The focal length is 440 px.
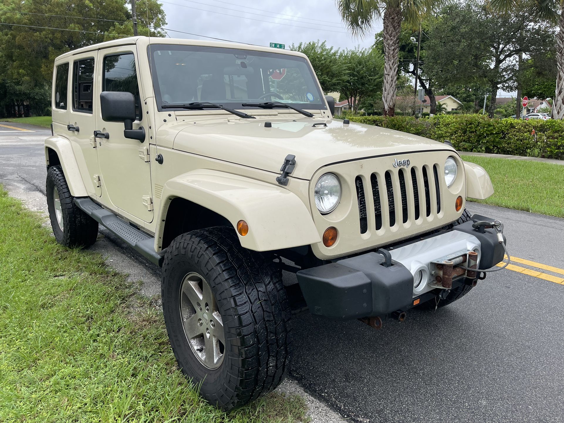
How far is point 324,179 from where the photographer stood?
2145 millimetres

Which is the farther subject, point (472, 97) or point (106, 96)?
point (472, 97)

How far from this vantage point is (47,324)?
297cm

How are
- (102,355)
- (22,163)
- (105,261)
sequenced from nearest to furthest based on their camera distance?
(102,355) < (105,261) < (22,163)

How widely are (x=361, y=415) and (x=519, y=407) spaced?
87 cm

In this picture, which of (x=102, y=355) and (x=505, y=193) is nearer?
(x=102, y=355)

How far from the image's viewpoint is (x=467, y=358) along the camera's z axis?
2814 mm

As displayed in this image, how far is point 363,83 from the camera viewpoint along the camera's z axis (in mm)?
38438

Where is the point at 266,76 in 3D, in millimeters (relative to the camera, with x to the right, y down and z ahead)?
(-129, -1115, 3586)

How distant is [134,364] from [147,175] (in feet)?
4.17

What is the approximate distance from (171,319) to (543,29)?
105ft

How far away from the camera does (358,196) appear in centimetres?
225

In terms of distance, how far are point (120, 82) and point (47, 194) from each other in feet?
7.27

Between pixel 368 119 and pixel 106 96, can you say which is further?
pixel 368 119

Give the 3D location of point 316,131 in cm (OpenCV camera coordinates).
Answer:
(22, -51, 278)

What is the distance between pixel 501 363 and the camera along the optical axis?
276cm

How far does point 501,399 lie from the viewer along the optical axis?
2.41m

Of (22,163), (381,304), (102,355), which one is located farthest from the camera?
(22,163)

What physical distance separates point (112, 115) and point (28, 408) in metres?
1.74

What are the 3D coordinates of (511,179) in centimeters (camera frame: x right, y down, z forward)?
(463, -66, 881)

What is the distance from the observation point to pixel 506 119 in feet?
45.2

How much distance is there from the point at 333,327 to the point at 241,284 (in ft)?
4.47

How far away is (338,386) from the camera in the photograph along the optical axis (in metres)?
2.53
